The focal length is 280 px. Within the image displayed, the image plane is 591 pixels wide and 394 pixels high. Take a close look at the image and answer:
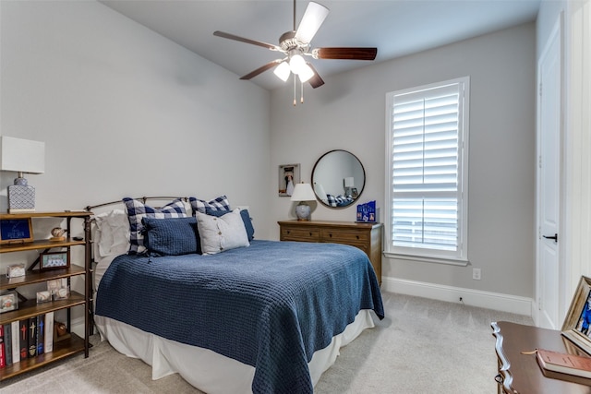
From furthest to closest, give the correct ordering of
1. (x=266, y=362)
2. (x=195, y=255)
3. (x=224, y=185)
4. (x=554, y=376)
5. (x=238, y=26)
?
(x=224, y=185)
(x=238, y=26)
(x=195, y=255)
(x=266, y=362)
(x=554, y=376)

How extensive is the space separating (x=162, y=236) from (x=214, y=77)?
2.37 metres

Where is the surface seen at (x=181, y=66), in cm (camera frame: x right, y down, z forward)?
(-133, -151, 331)

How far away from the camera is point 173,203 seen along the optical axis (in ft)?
9.40

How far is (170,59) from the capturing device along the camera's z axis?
319 centimetres

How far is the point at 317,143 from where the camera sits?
14.0ft

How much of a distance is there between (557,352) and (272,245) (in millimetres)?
2141

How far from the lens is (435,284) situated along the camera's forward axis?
3.39 metres

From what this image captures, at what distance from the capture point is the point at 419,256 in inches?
137

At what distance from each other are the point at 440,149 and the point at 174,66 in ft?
10.5

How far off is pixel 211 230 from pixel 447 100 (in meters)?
2.98

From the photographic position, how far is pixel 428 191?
340 centimetres

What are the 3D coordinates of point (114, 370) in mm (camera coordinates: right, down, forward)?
(-1239, 1191, 1955)

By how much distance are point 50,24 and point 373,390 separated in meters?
3.59

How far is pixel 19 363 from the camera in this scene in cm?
189

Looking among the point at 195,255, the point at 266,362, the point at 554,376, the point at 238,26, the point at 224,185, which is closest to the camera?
the point at 554,376

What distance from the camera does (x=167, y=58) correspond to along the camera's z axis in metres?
3.16

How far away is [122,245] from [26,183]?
2.63 feet

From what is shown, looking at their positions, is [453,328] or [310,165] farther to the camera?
[310,165]

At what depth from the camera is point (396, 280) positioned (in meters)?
3.64

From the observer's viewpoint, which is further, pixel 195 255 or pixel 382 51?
pixel 382 51

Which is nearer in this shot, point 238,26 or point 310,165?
point 238,26

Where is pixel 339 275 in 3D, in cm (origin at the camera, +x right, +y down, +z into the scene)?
(32, 57, 207)
